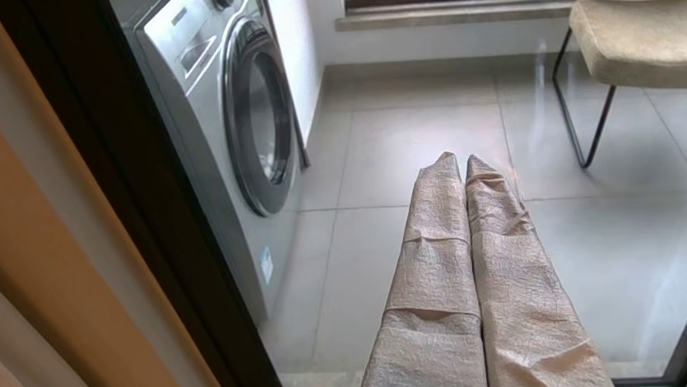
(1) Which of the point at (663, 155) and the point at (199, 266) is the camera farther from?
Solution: The point at (663, 155).
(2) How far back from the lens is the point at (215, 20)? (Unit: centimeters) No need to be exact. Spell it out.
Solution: One hundred seven centimetres.
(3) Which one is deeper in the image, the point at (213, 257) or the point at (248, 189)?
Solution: The point at (248, 189).
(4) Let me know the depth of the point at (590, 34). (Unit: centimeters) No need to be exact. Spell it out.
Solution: One hundred thirty-six centimetres.
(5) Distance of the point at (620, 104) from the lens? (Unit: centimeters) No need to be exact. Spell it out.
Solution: One hundred sixty-seven centimetres.
